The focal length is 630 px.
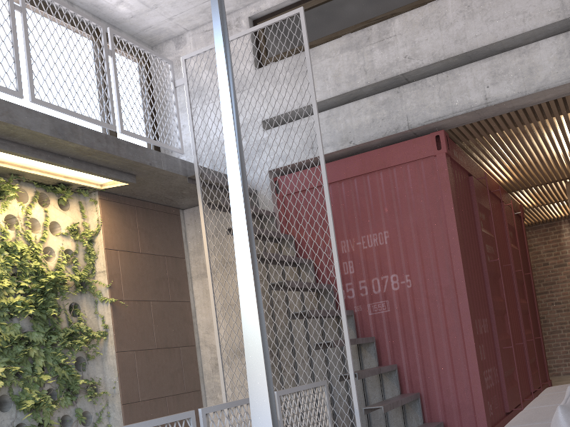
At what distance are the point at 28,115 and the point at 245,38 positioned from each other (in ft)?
10.4

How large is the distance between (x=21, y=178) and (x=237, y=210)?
3837 mm

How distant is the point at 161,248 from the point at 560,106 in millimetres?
4280

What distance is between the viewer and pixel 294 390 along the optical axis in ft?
15.2

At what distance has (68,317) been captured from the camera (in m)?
5.77

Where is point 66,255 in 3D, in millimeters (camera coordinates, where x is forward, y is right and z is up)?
(5955, -2032, -399)

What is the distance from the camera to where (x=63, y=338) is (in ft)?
18.4

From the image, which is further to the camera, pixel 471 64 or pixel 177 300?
pixel 177 300

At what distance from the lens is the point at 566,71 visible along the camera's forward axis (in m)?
5.52

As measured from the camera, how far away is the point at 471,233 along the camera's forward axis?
257 inches

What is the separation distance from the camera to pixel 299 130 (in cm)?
678

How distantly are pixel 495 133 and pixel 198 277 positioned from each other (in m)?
3.61

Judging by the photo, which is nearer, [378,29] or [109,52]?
[109,52]

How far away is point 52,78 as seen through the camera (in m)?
6.44

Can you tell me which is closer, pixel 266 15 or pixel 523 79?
pixel 523 79

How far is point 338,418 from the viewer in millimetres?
6106

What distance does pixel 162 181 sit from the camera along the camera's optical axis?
624cm

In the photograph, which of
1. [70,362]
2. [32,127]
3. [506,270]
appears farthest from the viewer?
[506,270]

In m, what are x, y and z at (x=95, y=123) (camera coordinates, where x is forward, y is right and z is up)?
(5.28, -1.52, 0.71)

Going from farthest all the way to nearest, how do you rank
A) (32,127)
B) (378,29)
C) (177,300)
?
(177,300) → (378,29) → (32,127)

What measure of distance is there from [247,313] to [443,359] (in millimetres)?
3986

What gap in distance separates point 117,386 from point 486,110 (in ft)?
14.2

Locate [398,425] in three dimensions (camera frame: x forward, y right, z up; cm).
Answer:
(579, 110, -203)
